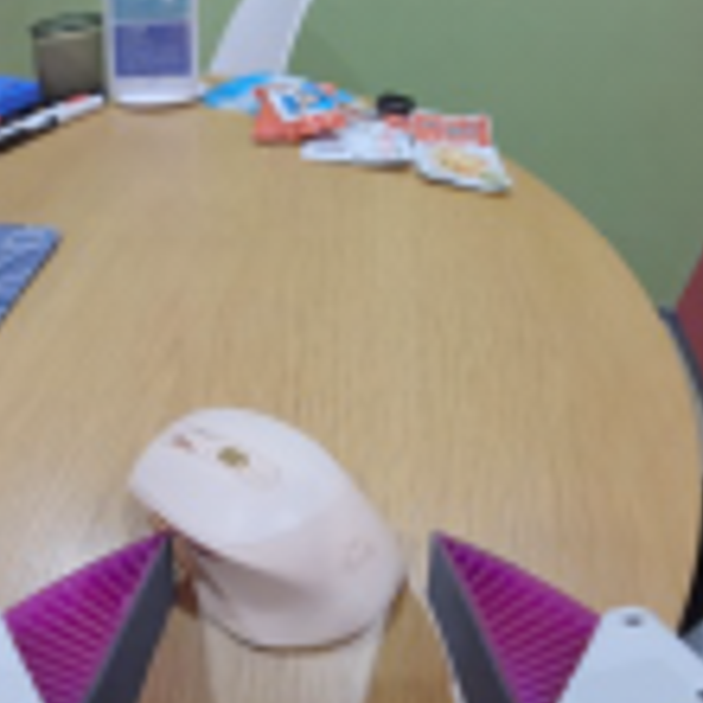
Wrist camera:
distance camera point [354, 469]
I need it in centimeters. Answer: The depth is 24.4 centimeters.
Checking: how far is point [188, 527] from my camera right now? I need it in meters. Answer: Close to 0.174 meters.
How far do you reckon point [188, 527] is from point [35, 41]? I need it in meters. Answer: Close to 0.572 meters.
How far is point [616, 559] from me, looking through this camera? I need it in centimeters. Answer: Maybe 22.3 centimeters.
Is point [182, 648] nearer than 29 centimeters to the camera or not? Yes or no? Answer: Yes.
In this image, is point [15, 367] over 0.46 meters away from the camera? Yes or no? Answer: No.
